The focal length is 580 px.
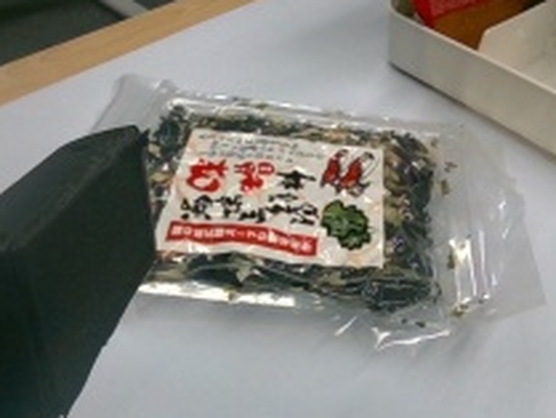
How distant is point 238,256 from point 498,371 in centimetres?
13.8

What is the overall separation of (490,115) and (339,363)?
22.1 cm

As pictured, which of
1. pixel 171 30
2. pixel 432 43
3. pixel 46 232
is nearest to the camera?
pixel 46 232

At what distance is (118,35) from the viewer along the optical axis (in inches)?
19.37

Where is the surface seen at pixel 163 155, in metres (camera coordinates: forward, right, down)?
(0.349, -0.066, -0.032)

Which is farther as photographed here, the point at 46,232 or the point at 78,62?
the point at 78,62

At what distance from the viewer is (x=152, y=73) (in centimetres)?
43.5

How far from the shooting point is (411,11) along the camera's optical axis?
0.418m

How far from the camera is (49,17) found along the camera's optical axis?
1788 millimetres

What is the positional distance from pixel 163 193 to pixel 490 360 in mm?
193

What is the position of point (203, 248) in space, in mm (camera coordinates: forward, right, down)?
(297, -36, 20)

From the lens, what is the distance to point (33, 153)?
0.369 m

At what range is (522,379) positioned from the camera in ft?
0.869

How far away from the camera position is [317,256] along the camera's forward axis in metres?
0.294

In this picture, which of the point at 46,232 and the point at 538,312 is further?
the point at 538,312

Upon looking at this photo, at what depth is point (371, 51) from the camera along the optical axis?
467mm

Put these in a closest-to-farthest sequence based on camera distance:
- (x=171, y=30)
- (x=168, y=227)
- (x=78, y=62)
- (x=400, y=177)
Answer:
(x=168, y=227) → (x=400, y=177) → (x=78, y=62) → (x=171, y=30)

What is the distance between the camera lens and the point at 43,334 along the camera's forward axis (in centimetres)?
7.3

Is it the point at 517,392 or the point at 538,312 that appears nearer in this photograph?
the point at 517,392

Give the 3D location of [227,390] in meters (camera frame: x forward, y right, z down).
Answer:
(0.263, -0.021, 0.080)

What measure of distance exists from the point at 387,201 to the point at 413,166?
39 millimetres

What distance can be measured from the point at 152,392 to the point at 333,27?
13.62 inches

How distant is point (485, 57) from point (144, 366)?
0.915 ft
